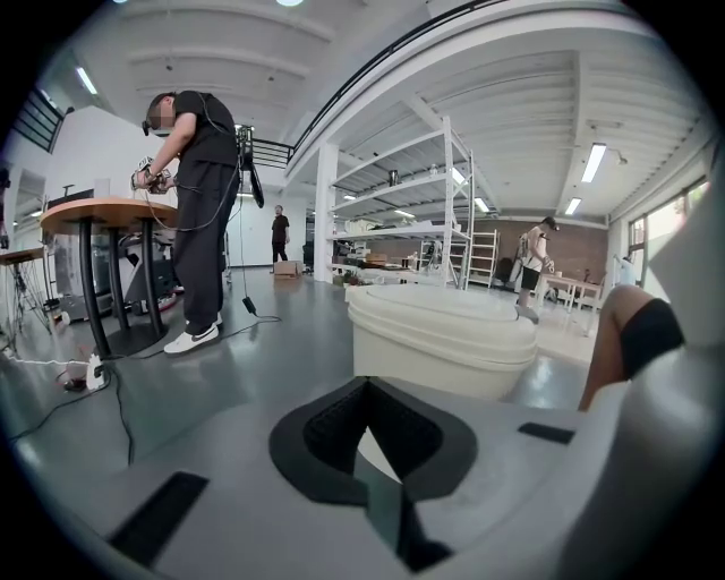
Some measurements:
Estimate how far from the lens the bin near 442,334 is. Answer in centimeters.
It's roughly 17.4 cm from the lens.
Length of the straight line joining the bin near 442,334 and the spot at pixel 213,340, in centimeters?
Around 114.6 cm, point to point.
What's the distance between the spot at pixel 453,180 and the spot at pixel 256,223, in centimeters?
554.5 cm
